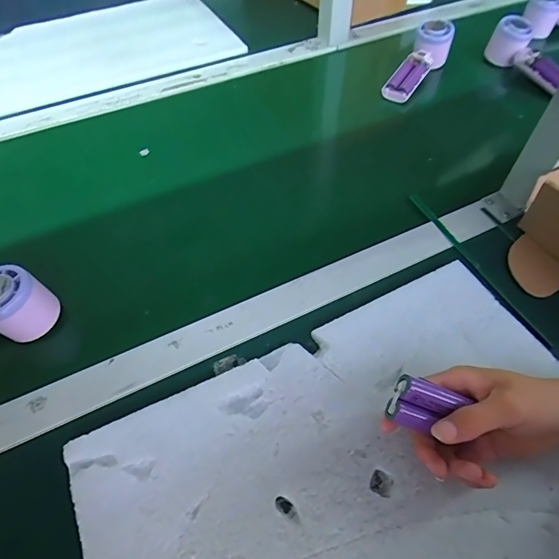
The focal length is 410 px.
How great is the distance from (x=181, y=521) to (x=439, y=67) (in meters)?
0.712

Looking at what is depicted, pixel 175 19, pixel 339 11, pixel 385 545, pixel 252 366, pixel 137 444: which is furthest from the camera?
pixel 175 19

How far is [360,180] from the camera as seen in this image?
0.679 meters

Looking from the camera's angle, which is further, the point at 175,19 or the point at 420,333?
the point at 175,19

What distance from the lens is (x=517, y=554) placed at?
282 millimetres

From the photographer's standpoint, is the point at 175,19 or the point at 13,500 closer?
the point at 13,500

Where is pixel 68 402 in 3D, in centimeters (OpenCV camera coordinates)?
(-18.3, 10.7, 35.5)

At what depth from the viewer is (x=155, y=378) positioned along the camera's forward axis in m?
0.369

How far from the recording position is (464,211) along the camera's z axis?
49.1 cm

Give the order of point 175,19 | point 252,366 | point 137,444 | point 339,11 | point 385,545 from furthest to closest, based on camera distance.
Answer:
point 175,19
point 339,11
point 252,366
point 137,444
point 385,545

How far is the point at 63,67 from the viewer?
0.680m

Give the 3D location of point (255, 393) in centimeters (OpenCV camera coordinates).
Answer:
(-2.1, 9.8, 35.0)

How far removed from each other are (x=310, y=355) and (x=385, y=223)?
409 millimetres

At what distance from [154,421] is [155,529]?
7.6cm

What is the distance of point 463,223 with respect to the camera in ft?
1.567

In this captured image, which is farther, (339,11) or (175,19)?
(175,19)

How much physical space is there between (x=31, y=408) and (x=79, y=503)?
0.332ft

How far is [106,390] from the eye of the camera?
0.360 metres

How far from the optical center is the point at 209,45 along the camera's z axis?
2.320ft

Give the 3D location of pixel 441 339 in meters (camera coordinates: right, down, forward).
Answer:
(0.151, 0.056, 0.383)

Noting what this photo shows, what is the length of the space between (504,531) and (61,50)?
0.881 metres

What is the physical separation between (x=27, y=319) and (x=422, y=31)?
688 mm

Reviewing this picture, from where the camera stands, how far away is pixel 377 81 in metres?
0.857
